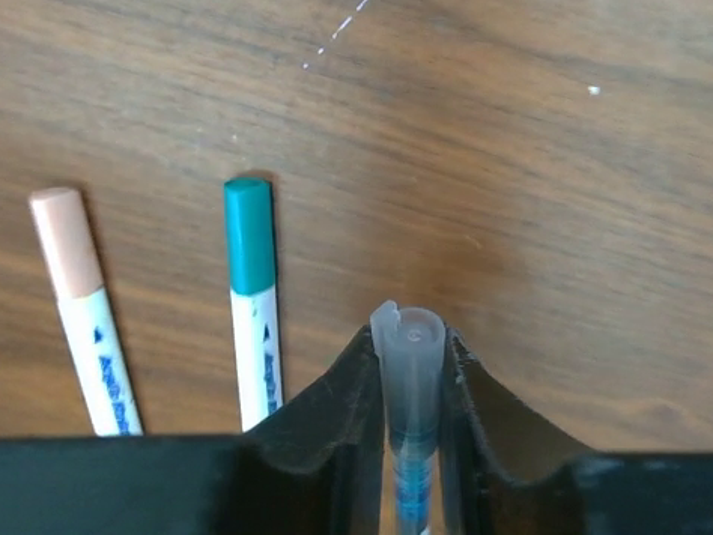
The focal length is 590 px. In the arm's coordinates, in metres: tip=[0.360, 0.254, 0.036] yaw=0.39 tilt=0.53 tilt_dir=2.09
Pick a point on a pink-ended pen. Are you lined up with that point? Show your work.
Pink-ended pen: pixel (81, 302)
Spot straight below the gripper: (411, 335)
Error right in the picture ≈ -0.096 m
Error up in the picture ≈ 0.000 m
Picture right, in the arm's axes = (cos(yaw), sin(yaw)) = (cos(0.39), sin(0.39)) = (0.925, 0.380)
Picture up, in the arm's axes = (-sin(yaw), cos(yaw)) = (-0.380, 0.925)
Move = error right * picture right + error up * picture up = -0.096 * (0.925, 0.380) + 0.000 * (-0.380, 0.925) = (-0.089, -0.036) m
New position = tip + move = (0.360, 0.254) + (-0.089, -0.036) = (0.271, 0.218) m
Length of the move = sqrt((-0.089)^2 + (-0.036)^2) = 0.096 m
Lined up (within 0.02 m)? 0.096 >= 0.02, so no
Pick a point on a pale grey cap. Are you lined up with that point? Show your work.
Pale grey cap: pixel (408, 335)
Spot straight below the gripper: (411, 335)
Error right in the picture ≈ 0.001 m
Error up in the picture ≈ 0.009 m
Picture right, in the arm's axes = (cos(yaw), sin(yaw)) = (cos(0.39), sin(0.39)) = (0.925, 0.380)
Picture up, in the arm's axes = (-sin(yaw), cos(yaw)) = (-0.380, 0.925)
Move = error right * picture right + error up * picture up = 0.001 * (0.925, 0.380) + 0.009 * (-0.380, 0.925) = (-0.002, 0.009) m
New position = tip + move = (0.360, 0.254) + (-0.002, 0.009) = (0.358, 0.263) m
Length of the move = sqrt((-0.002)^2 + 0.009^2) = 0.009 m
Lined up (within 0.02 m)? 0.009 < 0.02, so yes
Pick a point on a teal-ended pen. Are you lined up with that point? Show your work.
Teal-ended pen: pixel (254, 302)
Spot straight below the gripper: (411, 335)
Error right in the picture ≈ -0.045 m
Error up in the picture ≈ 0.002 m
Picture right, in the arm's axes = (cos(yaw), sin(yaw)) = (cos(0.39), sin(0.39)) = (0.925, 0.380)
Picture up, in the arm's axes = (-sin(yaw), cos(yaw)) = (-0.380, 0.925)
Move = error right * picture right + error up * picture up = -0.045 * (0.925, 0.380) + 0.002 * (-0.380, 0.925) = (-0.042, -0.015) m
New position = tip + move = (0.360, 0.254) + (-0.042, -0.015) = (0.318, 0.239) m
Length of the move = sqrt((-0.042)^2 + (-0.015)^2) = 0.045 m
Lined up (within 0.02 m)? 0.045 >= 0.02, so no
